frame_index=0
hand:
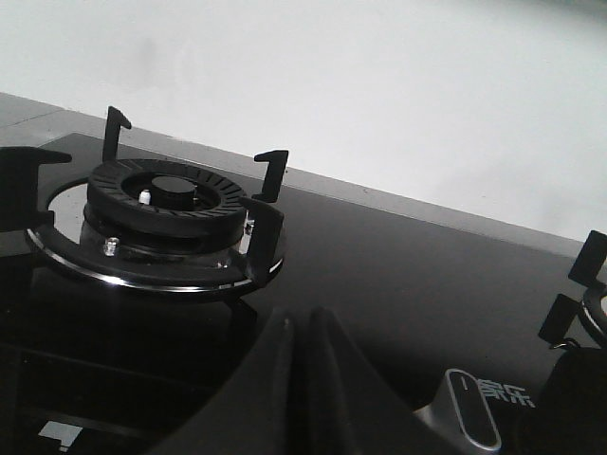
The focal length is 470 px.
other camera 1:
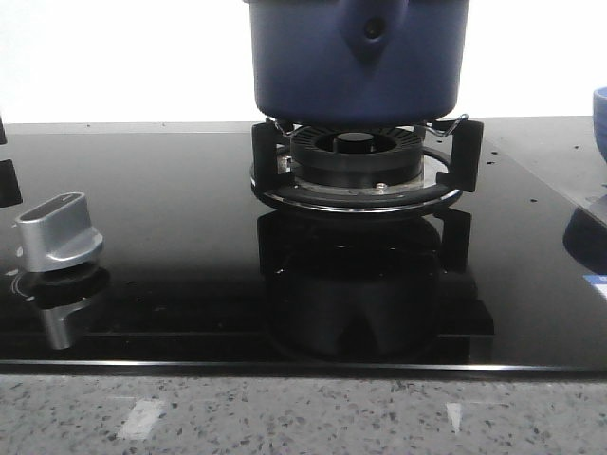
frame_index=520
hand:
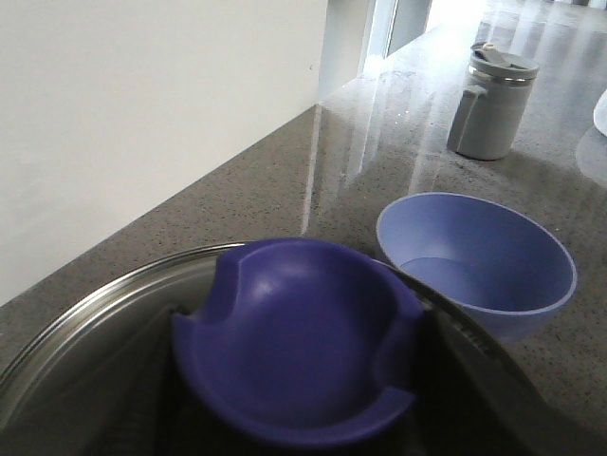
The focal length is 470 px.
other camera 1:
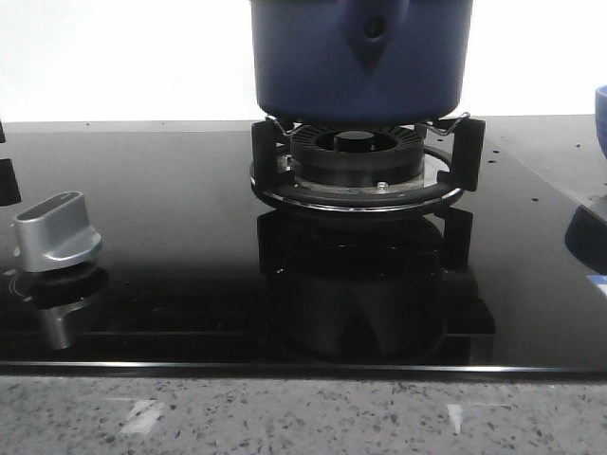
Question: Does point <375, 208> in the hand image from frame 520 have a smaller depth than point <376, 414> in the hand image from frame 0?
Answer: No.

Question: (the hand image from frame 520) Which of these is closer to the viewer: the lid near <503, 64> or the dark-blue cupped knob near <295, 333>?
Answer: The dark-blue cupped knob.

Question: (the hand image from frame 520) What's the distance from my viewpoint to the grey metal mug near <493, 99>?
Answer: Roughly 23.1 in.

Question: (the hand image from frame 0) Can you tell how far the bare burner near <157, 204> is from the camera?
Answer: Roughly 12.8 in.

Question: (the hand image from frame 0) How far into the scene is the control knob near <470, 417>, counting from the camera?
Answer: Roughly 7.2 in.

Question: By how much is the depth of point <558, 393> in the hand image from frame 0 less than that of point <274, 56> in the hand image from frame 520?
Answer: 11.7 in.

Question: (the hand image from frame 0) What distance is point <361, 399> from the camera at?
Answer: Roughly 3.0 in.

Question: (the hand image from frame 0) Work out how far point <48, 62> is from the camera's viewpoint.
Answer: Roughly 22.5 in.

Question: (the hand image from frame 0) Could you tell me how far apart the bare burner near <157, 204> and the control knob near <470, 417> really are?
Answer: Roughly 9.2 in.

